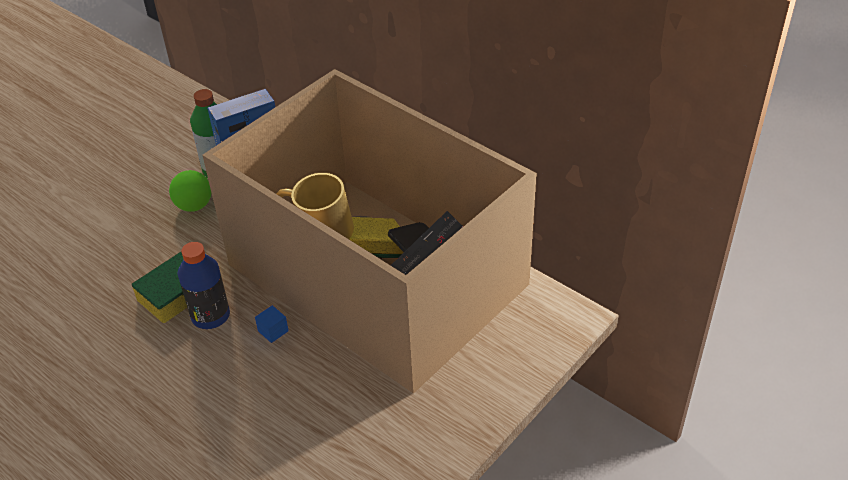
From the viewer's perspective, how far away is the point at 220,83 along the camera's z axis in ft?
8.418

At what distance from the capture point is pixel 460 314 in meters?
1.361

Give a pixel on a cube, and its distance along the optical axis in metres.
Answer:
(271, 324), 1.415 metres

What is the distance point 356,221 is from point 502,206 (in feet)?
0.865

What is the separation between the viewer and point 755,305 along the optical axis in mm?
2411

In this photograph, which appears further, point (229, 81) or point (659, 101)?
point (229, 81)

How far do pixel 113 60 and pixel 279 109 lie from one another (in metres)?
0.646

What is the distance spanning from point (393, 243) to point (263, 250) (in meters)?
0.186

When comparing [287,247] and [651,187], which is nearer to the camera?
[287,247]

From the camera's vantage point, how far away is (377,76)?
2.110m

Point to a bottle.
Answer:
(203, 287)

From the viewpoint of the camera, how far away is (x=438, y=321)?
1.319 meters

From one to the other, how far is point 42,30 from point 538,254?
1108mm

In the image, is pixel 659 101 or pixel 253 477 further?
pixel 659 101

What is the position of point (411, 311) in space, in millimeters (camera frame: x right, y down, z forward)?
(-16, 89, 1248)

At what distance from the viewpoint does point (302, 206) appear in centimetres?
141.2

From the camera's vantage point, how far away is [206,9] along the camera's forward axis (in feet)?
7.899

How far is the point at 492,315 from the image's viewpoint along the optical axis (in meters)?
1.444

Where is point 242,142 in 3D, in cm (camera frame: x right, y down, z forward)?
(-25.8, -13.9, 142.7)
